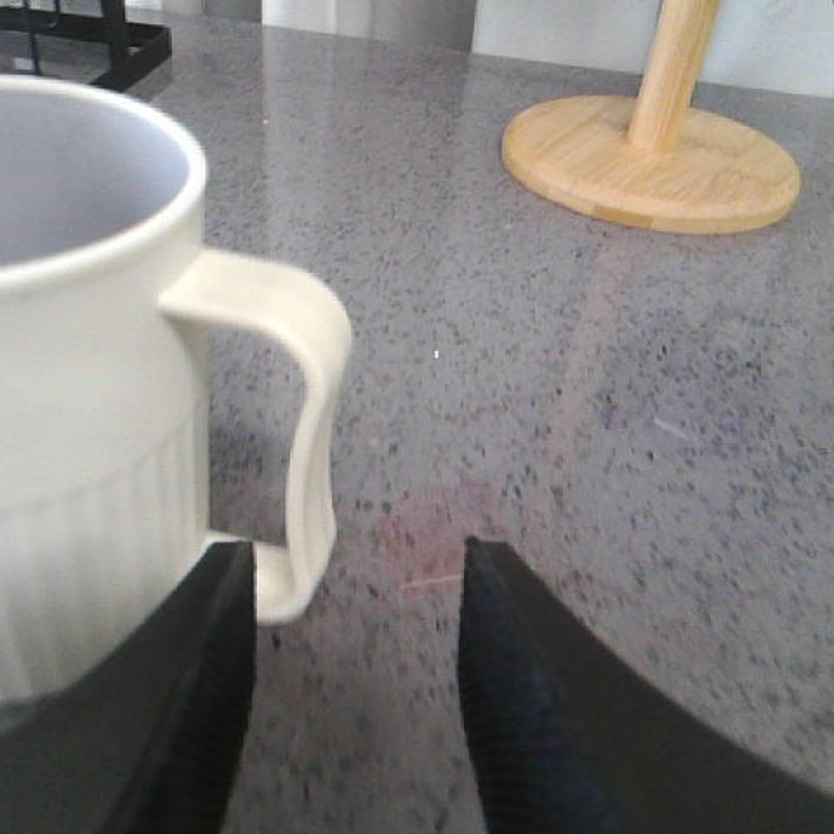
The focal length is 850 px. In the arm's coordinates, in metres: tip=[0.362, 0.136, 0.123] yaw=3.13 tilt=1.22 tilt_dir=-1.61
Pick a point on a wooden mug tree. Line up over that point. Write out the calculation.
Wooden mug tree: pixel (648, 160)
Spot straight below the gripper: (351, 826)
Error right in the picture ≈ 0.132 m
Error up in the picture ≈ 0.292 m
Picture right, in the arm's axes = (cos(yaw), sin(yaw)) = (cos(3.13), sin(3.13)) = (-1.000, 0.012)
Picture up, in the arm's axes = (-sin(yaw), cos(yaw)) = (-0.012, -1.000)
Move = error right × picture right + error up × picture up = 0.132 × (-1.000, 0.012) + 0.292 × (-0.012, -1.000) = (-0.136, -0.290) m
Goal = tip + move = (0.362, 0.136) + (-0.136, -0.290) = (0.226, -0.154) m
Distance to move = √((-0.136)² + (-0.290)²) = 0.320 m
Lined up already (within 0.02 m)? 0.320 ≥ 0.02, so no
